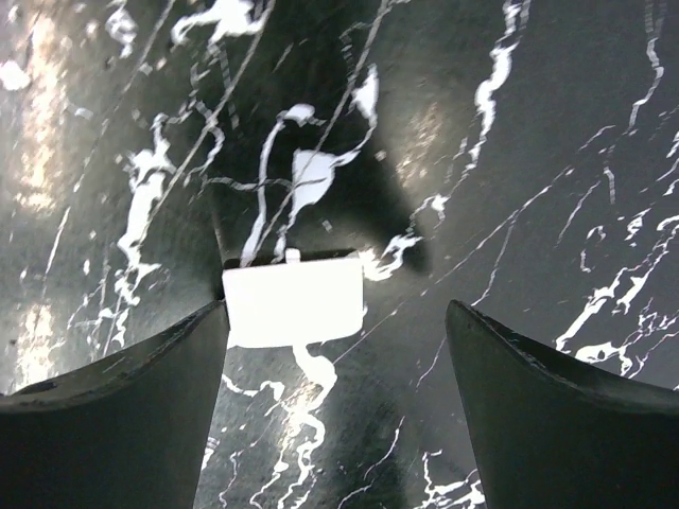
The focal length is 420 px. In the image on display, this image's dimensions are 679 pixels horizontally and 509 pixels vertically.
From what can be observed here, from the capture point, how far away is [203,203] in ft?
0.423

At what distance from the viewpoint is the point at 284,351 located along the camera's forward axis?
169 millimetres

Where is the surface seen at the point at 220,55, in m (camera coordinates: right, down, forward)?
(-0.032, -0.053, 0.108)

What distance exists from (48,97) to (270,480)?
0.646 ft

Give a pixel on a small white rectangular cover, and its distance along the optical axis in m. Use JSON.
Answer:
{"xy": [294, 306], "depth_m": 0.153}

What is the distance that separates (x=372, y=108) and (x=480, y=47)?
0.116ft

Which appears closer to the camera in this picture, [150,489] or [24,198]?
[150,489]

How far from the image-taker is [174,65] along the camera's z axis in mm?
108

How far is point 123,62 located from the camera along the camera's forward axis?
0.345 ft

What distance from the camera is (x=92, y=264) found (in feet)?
0.437

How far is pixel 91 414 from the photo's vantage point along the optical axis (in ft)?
0.221

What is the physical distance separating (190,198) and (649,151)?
0.530 feet

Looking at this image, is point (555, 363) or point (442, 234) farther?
point (442, 234)

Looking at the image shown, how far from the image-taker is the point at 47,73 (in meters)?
0.103

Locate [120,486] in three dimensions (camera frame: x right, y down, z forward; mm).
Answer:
(-42, 42, 76)

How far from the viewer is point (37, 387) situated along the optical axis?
0.077 metres

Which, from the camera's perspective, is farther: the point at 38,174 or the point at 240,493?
the point at 240,493

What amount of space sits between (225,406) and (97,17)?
5.79 inches
